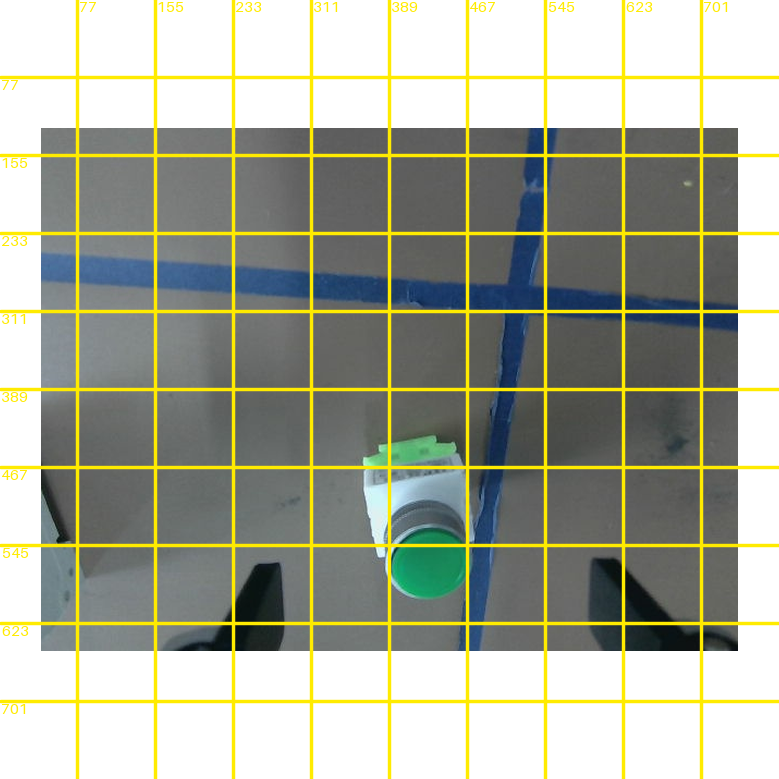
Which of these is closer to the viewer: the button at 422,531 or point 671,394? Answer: button at 422,531
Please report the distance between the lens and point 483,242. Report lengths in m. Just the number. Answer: 0.186
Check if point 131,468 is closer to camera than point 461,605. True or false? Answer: True
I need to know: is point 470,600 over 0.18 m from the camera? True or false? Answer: True
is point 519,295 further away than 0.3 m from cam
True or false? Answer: False
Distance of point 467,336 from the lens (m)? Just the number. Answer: 0.196
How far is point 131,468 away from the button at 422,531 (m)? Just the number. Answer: 0.126
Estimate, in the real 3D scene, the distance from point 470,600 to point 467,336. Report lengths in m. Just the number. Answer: 0.125
